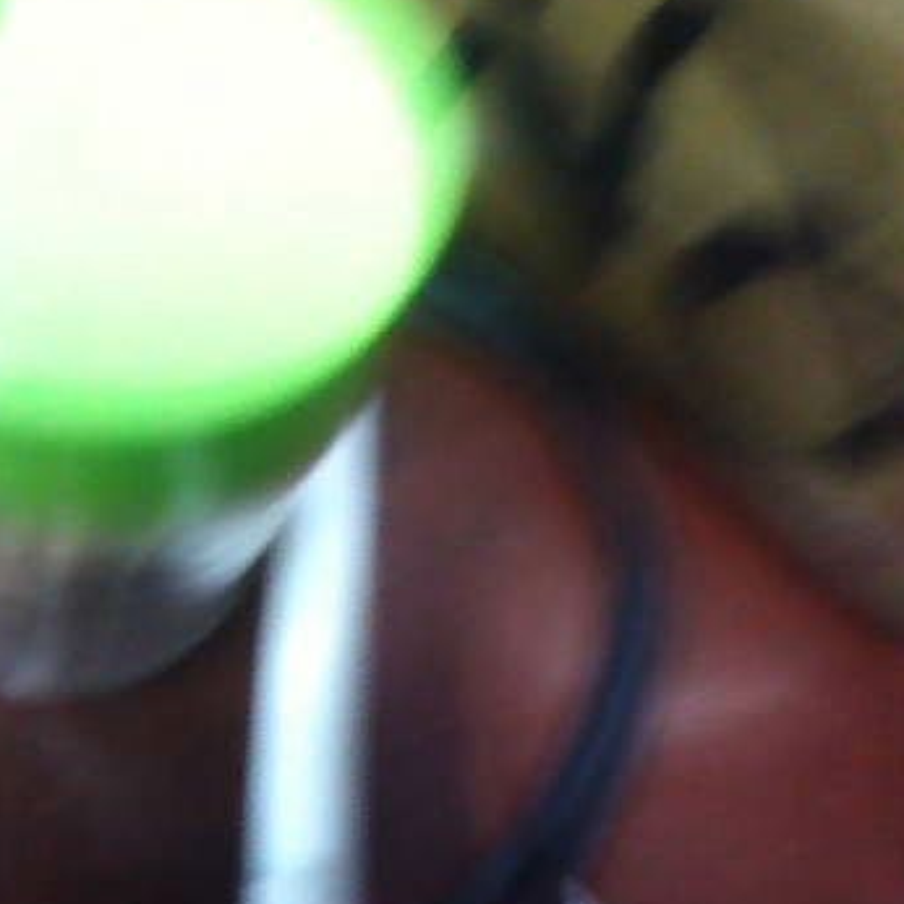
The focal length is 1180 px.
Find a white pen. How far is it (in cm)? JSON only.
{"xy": [309, 751], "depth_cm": 12.9}
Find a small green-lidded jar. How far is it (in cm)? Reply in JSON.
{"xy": [87, 178], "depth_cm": 7.7}
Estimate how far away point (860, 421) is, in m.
0.140
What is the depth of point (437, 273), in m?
0.171
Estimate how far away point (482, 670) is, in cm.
14.8
